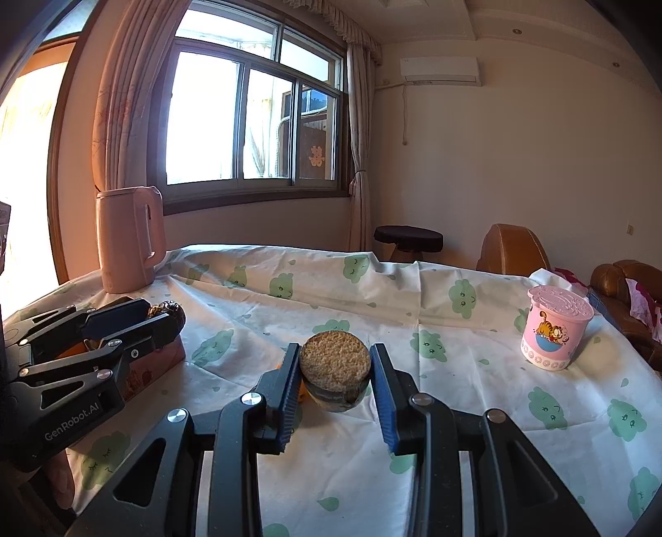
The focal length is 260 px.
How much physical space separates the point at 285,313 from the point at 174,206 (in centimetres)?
110.9

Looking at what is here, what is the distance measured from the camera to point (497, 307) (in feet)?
1.07

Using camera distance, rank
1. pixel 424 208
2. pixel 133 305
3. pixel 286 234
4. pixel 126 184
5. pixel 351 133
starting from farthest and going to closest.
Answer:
pixel 424 208
pixel 351 133
pixel 286 234
pixel 126 184
pixel 133 305

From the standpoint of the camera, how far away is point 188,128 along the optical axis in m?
1.05

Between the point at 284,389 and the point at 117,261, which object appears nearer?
the point at 284,389

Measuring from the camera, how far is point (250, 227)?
151.8 cm

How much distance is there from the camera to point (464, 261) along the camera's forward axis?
219.4 cm

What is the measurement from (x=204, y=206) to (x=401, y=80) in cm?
226.6

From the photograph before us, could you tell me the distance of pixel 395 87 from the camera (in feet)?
6.46

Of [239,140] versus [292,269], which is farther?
[239,140]

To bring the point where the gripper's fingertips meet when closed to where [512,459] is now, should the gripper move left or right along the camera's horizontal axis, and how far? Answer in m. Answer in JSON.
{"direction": "right", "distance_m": 0.050}

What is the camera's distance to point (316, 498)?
12.2cm

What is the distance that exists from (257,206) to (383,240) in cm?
104.2

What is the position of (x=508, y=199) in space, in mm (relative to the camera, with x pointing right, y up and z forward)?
(1562, 761, 1787)

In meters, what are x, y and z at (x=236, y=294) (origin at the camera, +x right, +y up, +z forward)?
(-0.160, -0.016, 0.398)

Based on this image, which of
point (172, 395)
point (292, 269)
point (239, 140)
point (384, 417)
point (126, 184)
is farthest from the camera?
point (239, 140)

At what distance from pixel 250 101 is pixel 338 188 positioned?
3.828 ft

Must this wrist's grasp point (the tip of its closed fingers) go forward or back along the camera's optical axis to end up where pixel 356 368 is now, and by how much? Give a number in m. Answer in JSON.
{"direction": "back", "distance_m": 0.024}

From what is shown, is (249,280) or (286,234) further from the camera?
(286,234)

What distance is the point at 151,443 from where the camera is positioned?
0.05 m

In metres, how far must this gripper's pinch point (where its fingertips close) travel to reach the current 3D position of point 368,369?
0.03

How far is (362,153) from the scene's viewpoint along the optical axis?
2117mm

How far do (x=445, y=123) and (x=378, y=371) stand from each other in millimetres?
2577

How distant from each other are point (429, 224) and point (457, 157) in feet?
2.39

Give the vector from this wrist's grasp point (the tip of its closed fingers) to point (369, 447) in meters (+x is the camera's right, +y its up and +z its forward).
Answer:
(0.026, -0.087, 0.035)

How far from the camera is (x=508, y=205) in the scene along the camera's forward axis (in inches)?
70.93

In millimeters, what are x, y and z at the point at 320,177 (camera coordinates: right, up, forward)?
(-121, 979, 2184)
